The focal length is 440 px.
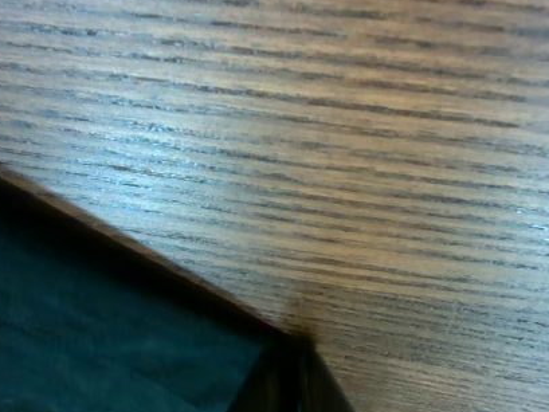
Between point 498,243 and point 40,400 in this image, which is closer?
point 498,243

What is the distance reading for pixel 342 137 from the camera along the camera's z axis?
0.060 m

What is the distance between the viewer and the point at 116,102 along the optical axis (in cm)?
6.4

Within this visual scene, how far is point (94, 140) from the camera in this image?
6.9cm

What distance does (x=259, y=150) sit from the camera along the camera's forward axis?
0.211 feet

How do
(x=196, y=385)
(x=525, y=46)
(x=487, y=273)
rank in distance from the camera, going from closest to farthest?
(x=525, y=46) → (x=487, y=273) → (x=196, y=385)

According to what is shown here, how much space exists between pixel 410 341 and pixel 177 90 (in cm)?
6.3

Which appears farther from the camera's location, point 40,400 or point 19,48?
point 40,400

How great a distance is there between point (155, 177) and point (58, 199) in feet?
0.068

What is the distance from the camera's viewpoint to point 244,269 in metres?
0.081

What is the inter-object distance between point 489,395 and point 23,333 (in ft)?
0.336

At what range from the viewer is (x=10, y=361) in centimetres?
10.5

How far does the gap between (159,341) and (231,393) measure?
21mm

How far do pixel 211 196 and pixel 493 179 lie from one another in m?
0.043

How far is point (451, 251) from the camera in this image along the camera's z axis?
68 millimetres

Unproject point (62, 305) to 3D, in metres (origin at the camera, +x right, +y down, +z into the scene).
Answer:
(-0.044, 0.021, 0.092)

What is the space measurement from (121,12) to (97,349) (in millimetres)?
73

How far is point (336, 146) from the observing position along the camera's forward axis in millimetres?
61

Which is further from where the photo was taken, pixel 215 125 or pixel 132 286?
pixel 132 286

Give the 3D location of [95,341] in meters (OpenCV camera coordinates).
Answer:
(-0.039, 0.030, 0.097)

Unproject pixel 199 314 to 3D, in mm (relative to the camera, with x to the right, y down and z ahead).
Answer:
(-15, 22, 89)

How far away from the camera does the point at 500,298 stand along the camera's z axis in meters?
0.072

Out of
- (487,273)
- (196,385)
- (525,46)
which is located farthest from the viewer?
(196,385)
